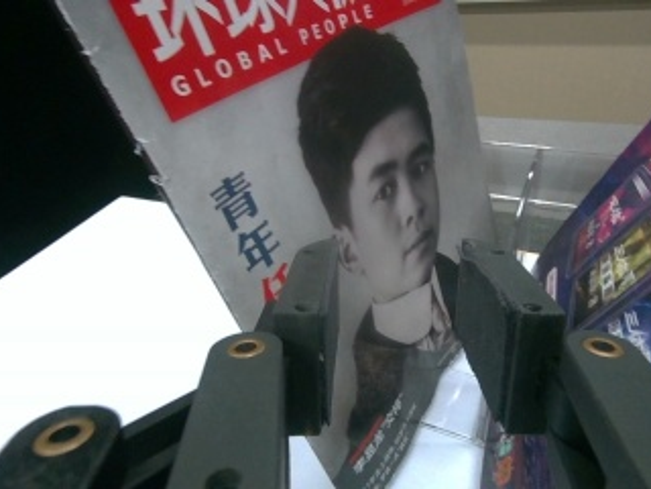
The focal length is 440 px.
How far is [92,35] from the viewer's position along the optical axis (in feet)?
0.41

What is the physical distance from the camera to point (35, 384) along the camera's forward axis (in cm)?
34.1

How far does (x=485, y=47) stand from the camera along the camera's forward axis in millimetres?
1280

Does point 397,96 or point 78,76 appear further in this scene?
point 78,76

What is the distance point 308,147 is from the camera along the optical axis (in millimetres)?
187

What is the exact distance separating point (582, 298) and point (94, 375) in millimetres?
334

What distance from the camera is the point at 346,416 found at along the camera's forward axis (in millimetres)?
211

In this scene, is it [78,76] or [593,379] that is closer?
[593,379]

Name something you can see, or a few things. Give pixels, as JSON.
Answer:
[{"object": "clear stand", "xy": [529, 192]}]

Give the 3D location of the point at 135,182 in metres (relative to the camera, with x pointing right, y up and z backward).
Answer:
(-0.653, 0.215, -1.583)

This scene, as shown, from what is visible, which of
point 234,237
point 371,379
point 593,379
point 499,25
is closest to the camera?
point 593,379

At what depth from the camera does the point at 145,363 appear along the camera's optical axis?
34.2cm

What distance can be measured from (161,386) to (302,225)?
8.08 inches

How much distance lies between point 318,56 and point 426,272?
0.14 metres

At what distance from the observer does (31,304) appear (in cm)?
41.9

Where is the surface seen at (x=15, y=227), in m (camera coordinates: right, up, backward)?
(-0.820, 0.046, -1.236)

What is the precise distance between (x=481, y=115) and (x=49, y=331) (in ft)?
4.43

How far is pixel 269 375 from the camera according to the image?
0.06m
